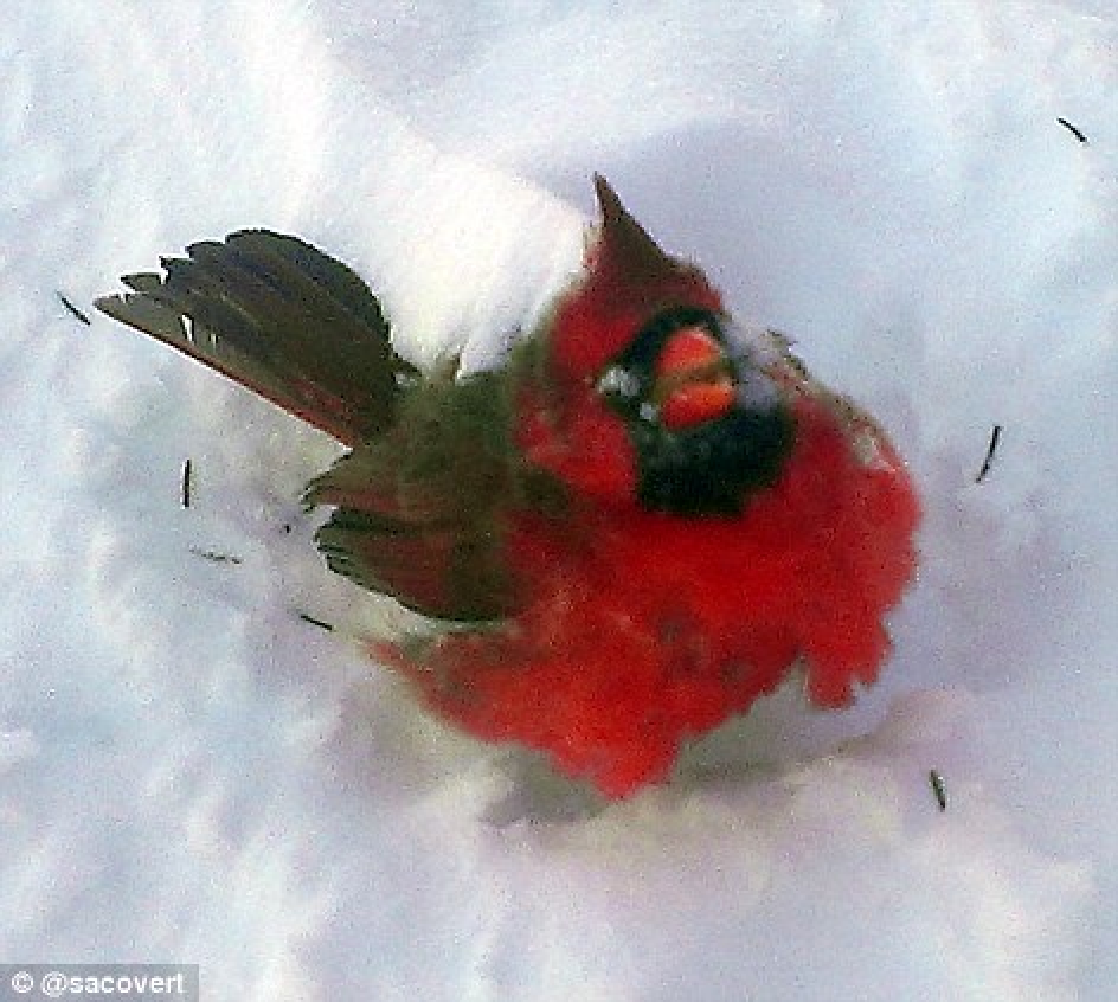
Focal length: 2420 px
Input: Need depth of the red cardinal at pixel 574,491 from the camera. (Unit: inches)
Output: 18.0
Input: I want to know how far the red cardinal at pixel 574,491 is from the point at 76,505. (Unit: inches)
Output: 5.3
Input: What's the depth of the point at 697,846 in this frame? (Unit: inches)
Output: 19.5
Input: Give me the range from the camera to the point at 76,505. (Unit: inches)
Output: 21.1
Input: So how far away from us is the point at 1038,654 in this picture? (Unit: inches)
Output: 20.1
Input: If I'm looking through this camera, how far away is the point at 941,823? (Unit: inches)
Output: 19.3
